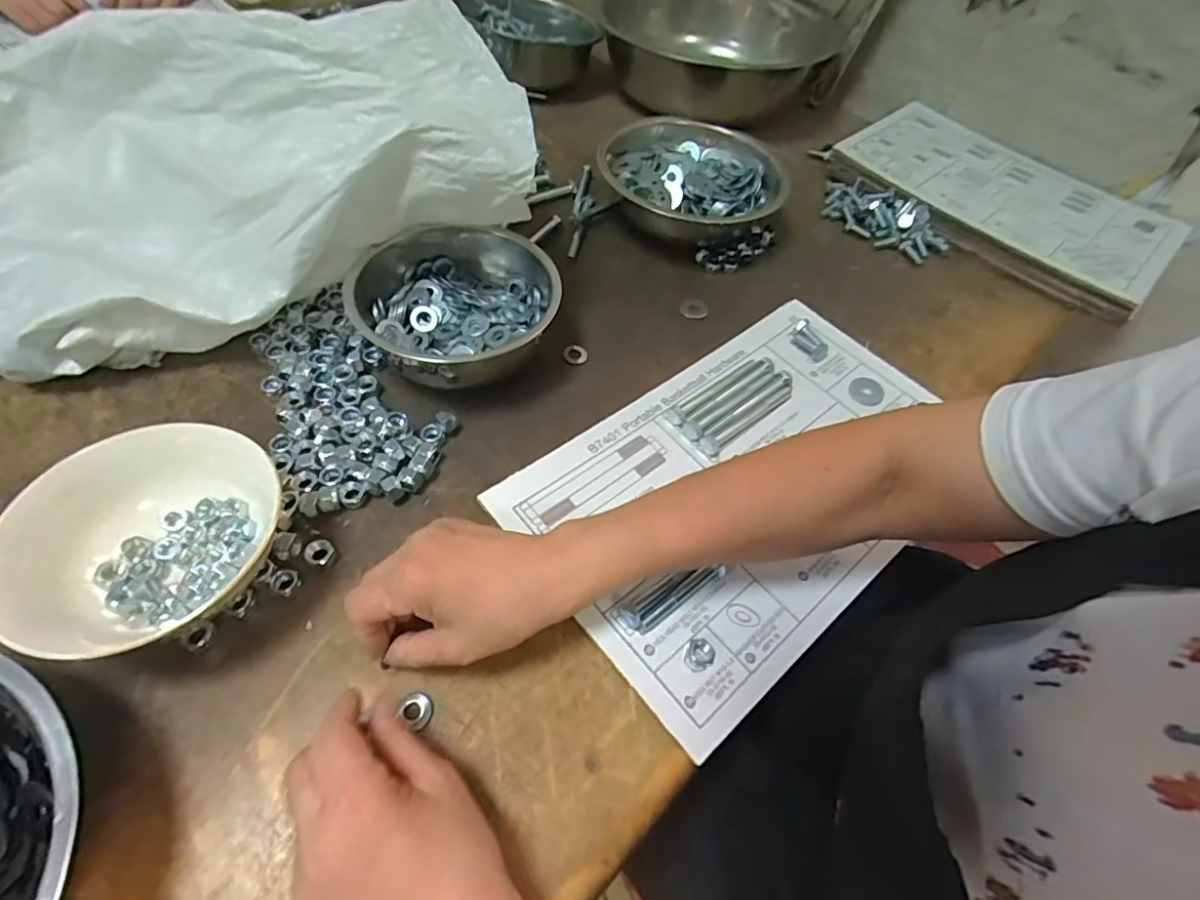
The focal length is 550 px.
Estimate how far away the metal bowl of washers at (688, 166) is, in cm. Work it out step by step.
Edge pixels: (595, 160), (786, 201)
Actual size ~ 22.1 cm
Size in the image = sqrt((786 - 595)**2 + (201 - 160)**2) = 195 px
Distance from the camera = focal length * actual size / size in the image = 550 * 22.1 / 195 = 62.3 cm
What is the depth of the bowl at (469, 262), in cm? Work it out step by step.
Edge pixels: (343, 306), (560, 306)
Actual size ~ 19.1 cm
Size in the image = 560 - 343 = 217 px
Distance from the camera = focal length * actual size / size in the image = 550 * 19.1 / 217 = 48.4 cm
